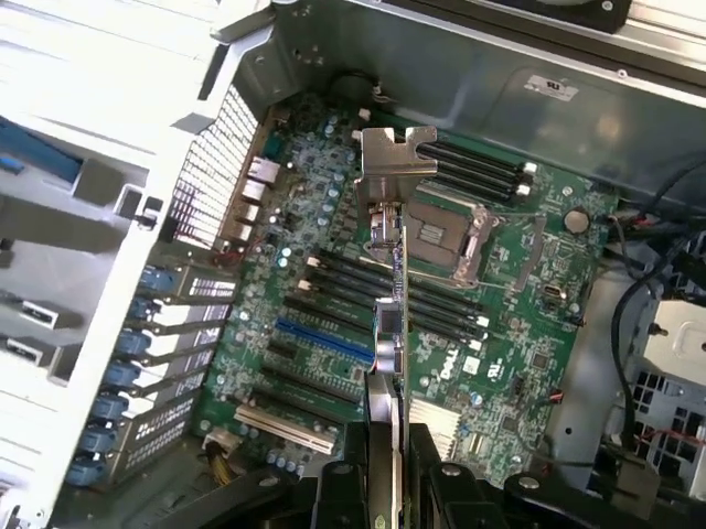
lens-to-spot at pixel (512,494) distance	9 centimeters
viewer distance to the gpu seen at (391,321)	14 centimeters
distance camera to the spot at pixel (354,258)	38 centimeters
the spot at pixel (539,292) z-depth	36 centimeters
